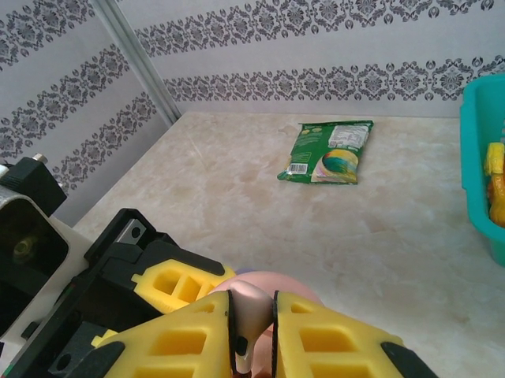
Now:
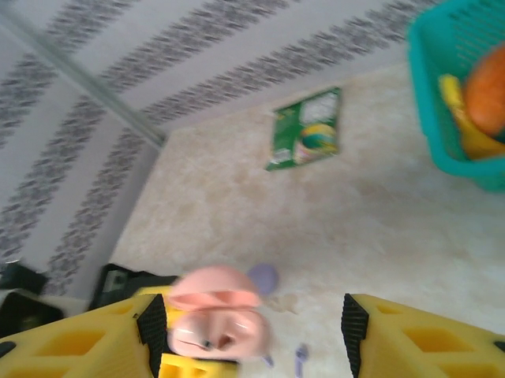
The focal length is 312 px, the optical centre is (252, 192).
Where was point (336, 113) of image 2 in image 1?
[363, 145]
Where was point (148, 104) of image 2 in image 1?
[175, 76]
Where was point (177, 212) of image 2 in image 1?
[170, 191]
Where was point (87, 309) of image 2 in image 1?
[89, 253]
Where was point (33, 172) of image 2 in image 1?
[35, 101]
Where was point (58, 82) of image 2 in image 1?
[93, 21]
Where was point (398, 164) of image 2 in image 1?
[415, 213]
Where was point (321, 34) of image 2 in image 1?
[374, 66]
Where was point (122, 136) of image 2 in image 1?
[137, 99]
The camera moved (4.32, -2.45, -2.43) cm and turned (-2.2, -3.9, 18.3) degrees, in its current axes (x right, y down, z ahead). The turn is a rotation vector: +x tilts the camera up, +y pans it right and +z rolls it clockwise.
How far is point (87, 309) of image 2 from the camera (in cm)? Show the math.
In image 1: (89, 253)
Lens distortion: small
Corrected for the turn = (89, 253) rotated by (2.2, 3.9, -18.3) degrees = (140, 282)
Disparity in x = 140 - 87 = 53 px
Pixels from centre = 140 - 252 = -112 px
Depth = (focal length * move right - pixels from centre * move ahead) / disparity = (312 * 4.32 - (-112) * (-2.43)) / 53 = (1347.84 - 272.16) / 53 = 1075.68 / 53 = 20.3 cm
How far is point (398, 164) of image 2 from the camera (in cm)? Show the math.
In image 1: (415, 213)
Lens distortion: small
Corrected for the turn = (415, 213) rotated by (2.2, 3.9, -18.3) degrees = (439, 144)
Disparity in x = 439 - 398 = 41 px
Pixels from centre = 439 - 252 = 187 px
Depth = (focal length * move right - pixels from centre * move ahead) / disparity = (312 * 4.32 - 187 * (-2.43)) / 41 = (1347.84 - (-454.41)) / 41 = 1802.25 / 41 = 44.0 cm
